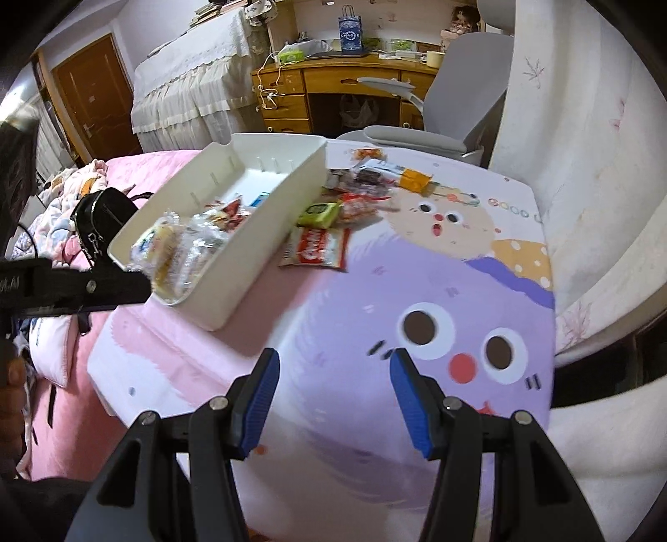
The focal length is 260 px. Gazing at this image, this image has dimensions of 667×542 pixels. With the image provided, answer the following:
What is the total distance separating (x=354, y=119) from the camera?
136.3cm

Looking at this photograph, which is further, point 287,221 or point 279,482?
point 287,221

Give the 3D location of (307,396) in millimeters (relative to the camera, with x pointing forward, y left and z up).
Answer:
(245, 29, -112)

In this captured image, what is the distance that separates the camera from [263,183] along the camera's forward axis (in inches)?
17.27

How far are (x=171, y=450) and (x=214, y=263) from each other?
0.202 metres

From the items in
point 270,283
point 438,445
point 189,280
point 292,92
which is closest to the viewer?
point 438,445

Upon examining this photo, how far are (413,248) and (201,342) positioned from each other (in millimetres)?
303

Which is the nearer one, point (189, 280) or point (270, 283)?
point (189, 280)

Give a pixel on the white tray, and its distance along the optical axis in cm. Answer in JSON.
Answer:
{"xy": [267, 221], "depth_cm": 29.3}

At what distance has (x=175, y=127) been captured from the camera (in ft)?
4.541

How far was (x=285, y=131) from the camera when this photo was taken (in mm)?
1324

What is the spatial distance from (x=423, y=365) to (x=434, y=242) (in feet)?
0.558

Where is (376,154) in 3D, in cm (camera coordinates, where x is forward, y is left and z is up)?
(43.5, -7.8, 25.1)

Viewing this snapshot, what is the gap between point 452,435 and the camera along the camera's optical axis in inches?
2.36

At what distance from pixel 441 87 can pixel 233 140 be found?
722 mm

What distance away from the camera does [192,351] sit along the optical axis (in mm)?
281

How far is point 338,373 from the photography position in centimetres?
25.5

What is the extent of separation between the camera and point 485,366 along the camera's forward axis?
237 millimetres

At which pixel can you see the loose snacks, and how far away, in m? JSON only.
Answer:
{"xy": [354, 200], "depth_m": 0.339}
